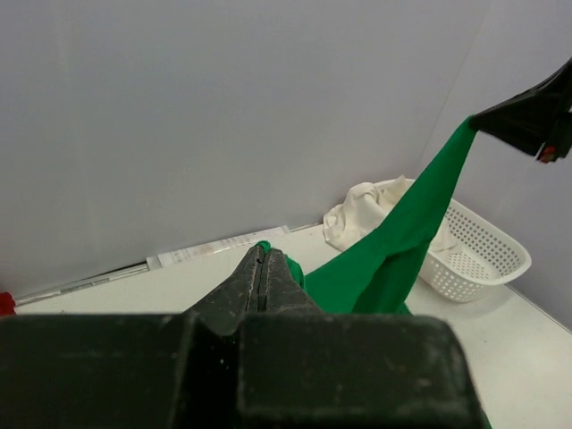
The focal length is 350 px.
Order pixel (158, 248) and the white basket at (487, 255) by distance to the camera: which is closest?
pixel (158, 248)
Say the depth of pixel (563, 320). Use inches. Just the number.
29.4
How far does the camera sit from pixel (556, 333) (inches)? Just the number.
26.8
Can you tell if pixel (51, 63) is more than 9 in away from the camera?
yes
